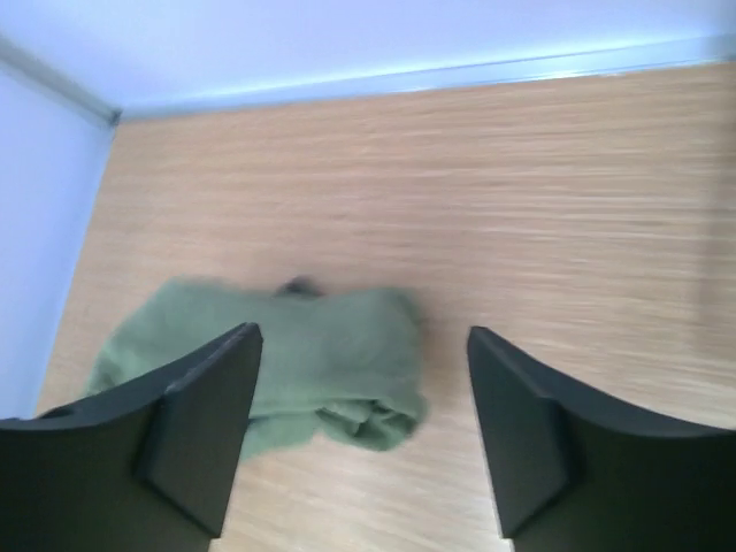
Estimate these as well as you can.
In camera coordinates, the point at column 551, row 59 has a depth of 47.2 cm.
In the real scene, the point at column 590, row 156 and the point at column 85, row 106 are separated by 81.1 cm, point to point.
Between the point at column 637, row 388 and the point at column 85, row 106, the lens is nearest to the point at column 637, row 388.
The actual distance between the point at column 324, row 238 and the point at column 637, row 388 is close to 35.4 cm.
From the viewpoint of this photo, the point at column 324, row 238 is 54.2 cm away.
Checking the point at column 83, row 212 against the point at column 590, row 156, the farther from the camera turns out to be the point at column 83, row 212.
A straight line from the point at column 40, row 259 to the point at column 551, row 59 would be 81.6 cm long.
